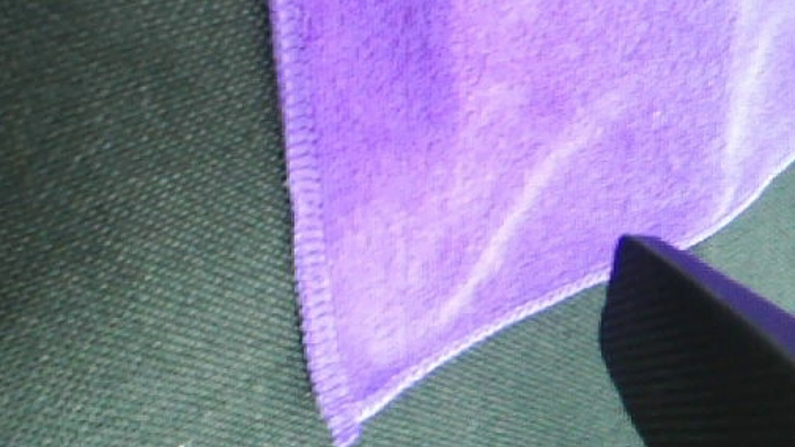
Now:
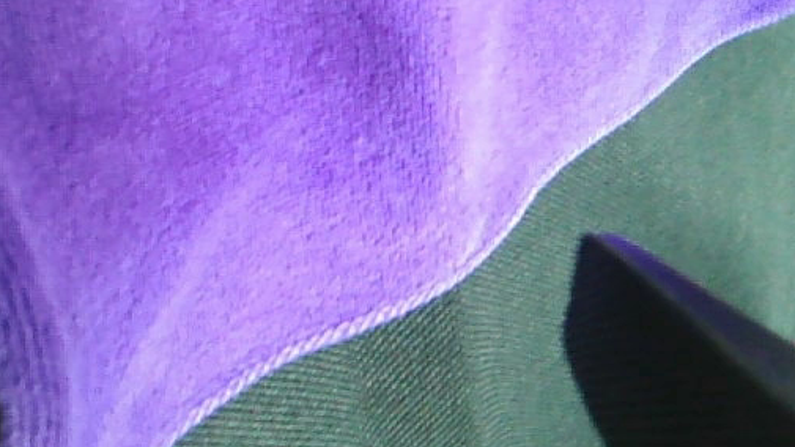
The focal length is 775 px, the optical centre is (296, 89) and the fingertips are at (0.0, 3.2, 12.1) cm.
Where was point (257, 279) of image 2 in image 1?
[571, 215]
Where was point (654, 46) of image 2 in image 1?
out of view
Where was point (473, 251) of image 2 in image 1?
[722, 213]
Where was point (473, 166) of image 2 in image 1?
[731, 143]
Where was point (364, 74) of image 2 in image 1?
[670, 61]
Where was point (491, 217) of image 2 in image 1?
[738, 190]
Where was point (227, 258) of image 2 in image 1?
[550, 193]
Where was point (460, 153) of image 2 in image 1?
[726, 130]
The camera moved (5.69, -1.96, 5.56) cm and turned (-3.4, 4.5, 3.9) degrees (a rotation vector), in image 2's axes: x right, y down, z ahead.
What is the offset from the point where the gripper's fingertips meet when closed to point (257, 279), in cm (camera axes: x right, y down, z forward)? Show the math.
Same point in image 1: (571, 215)
Lens distortion: small
With the camera's turn undone = (571, 215) rotated by (3.4, -4.5, -3.9) degrees = (509, 149)
Parallax in x = 509 - 257 = 252 px
Pixels from centre = 509 - 296 = 213 px
Depth = (focal length * move right - pixels from centre * move ahead) / parallax = (775 * 5.69 - 213 * 5.56) / 252 = (4409.75 - 1184.28) / 252 = 3225.47 / 252 = 12.8 cm
Right of the camera = (x - centre x) * depth / focal length = (257 - 296) * 12.8 / 775 = -0.6 cm
Down from the camera = (y - centre y) * depth / focal length = (279 - 89) * 12.8 / 775 = 3.1 cm
From the fingertips = (right, down, depth) - fingertips = (-0.6, 3.1, 12.8) - (0.0, 3.2, 12.1) = (-0.6, -0.1, 0.7) cm
Between the fingers? maybe
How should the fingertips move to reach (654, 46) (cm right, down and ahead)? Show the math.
Same point in image 1: out of view, so can't triangulate
Depth by eye ~ 19.8 cm
Right of the camera = (x - centre x) * depth / focal length = (654 - 296) * 19.8 / 775 = 9.1 cm
Down from the camera = (y - centre y) * depth / focal length = (46 - 89) * 19.8 / 775 = -1.1 cm
From the fingertips = (right, down, depth) - fingertips = (9.1, -1.1, 19.8) - (0.0, 3.2, 12.1) = (9.1, -4.3, 7.7) cm
Between the fingers? no
